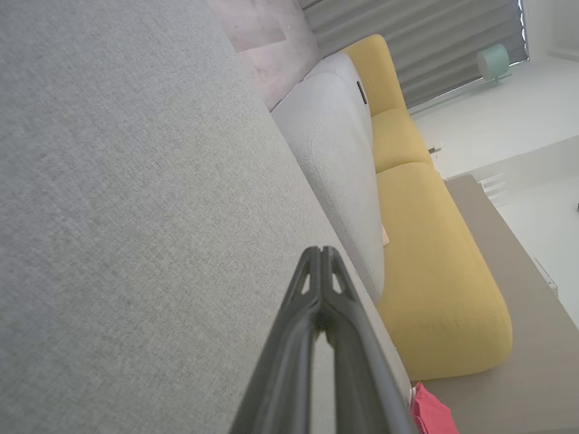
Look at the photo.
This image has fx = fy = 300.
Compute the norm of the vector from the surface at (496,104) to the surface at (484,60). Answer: about 0.560 metres
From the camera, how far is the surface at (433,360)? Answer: about 0.859 metres
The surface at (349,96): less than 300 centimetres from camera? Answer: yes
